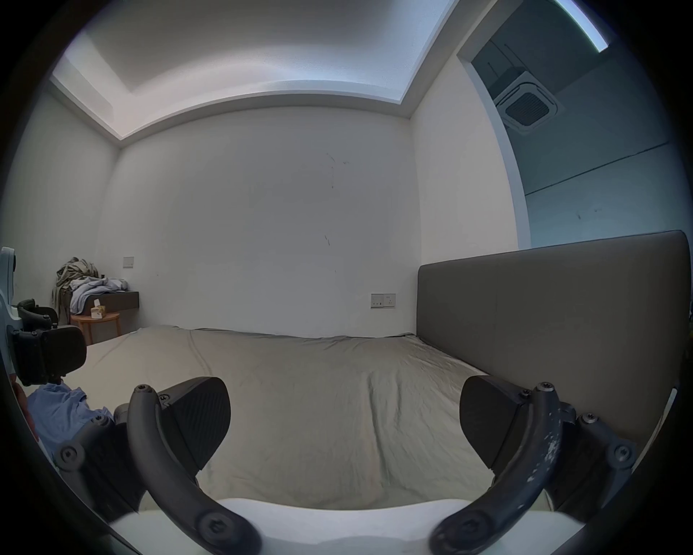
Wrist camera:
Operator: how far is pixel (232,398) from pixel (273,279) in real life
Robot: ~88 centimeters
Operator: Work out how far pixel (403,291) is from the camera's viewpoint.
Robot: ~142 centimeters
Operator: How much distance separates the camera from pixel (274,234)?
Robot: ~131 centimeters
